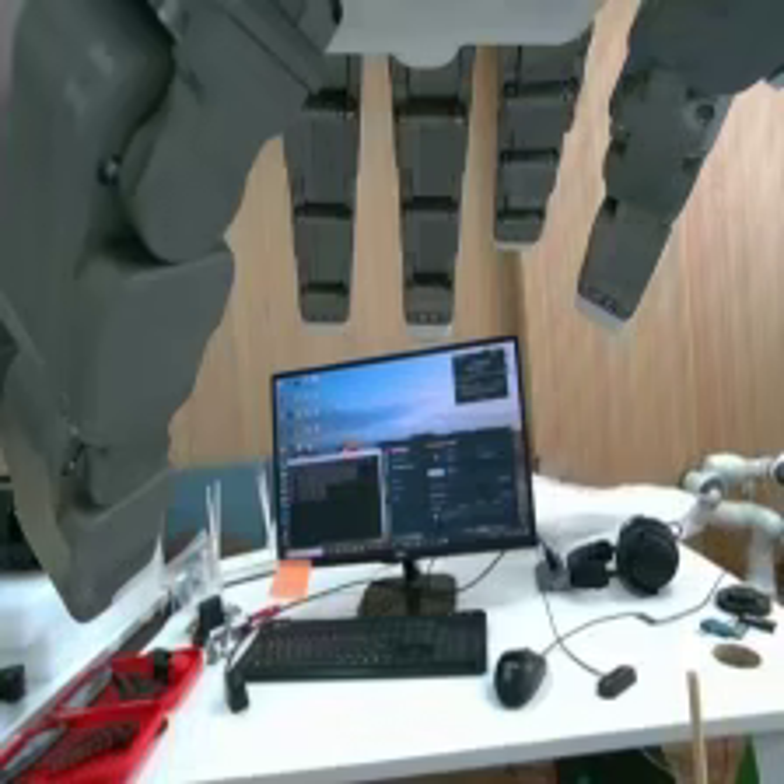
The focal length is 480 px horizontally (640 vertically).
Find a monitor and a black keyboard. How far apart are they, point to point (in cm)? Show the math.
Monitor: pixel (404, 460), depth ≈ 100.1 cm
Black keyboard: pixel (421, 645), depth ≈ 81.7 cm
Gap in the image plane ≈ 22.1 cm
Depth gap = 100.1 - 81.7 = 18.4 cm
Distance = √(gap in the image plane² + depth gap²) = √(22.1² + 18.4²) = 28.8 cm
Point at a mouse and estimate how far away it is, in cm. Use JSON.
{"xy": [519, 673], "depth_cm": 68.1}
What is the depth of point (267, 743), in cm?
66.5
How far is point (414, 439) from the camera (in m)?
1.000
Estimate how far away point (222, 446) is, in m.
2.702
